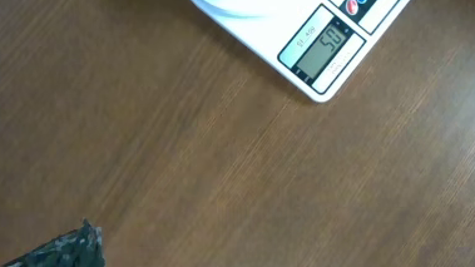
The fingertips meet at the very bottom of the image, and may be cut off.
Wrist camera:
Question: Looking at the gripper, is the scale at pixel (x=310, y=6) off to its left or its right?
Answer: right

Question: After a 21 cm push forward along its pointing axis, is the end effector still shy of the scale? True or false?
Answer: true

